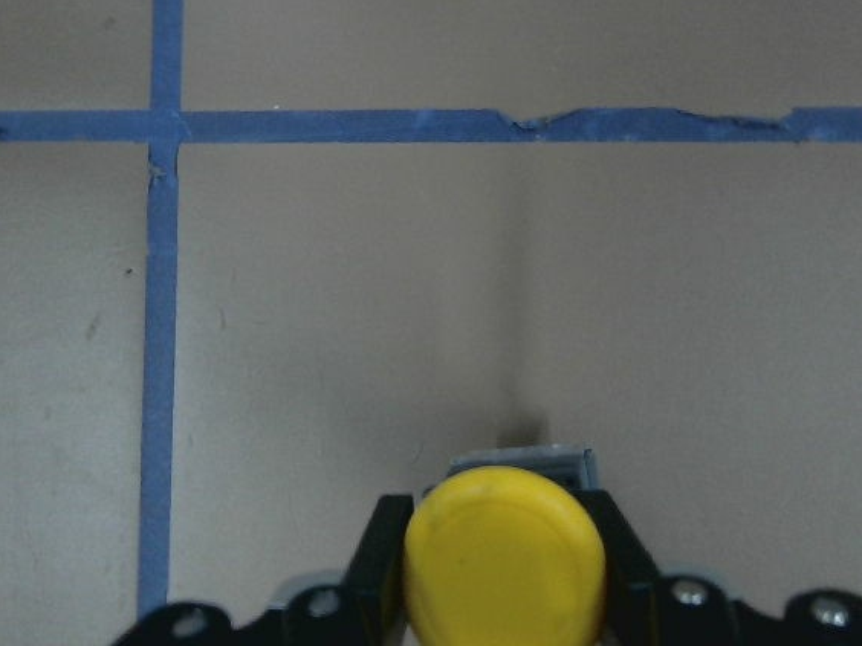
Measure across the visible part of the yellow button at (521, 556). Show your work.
True size ≈ 3.7 cm
Edge pixels: (405, 556), (604, 556)
Apparent size = 604 - 405 = 199 px
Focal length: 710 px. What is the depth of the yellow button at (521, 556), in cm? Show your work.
Distance from the camera = focal length · true size / apparent size = 710 · 3.7 / 199 = 13.2 cm
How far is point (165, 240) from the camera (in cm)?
22.2
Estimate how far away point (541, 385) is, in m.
0.209
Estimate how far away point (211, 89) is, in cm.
22.1
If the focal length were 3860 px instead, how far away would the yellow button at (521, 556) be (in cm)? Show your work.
Distance from the camera = focal length · true size / apparent size = 3860 · 3.7 / 199 = 71.8 cm
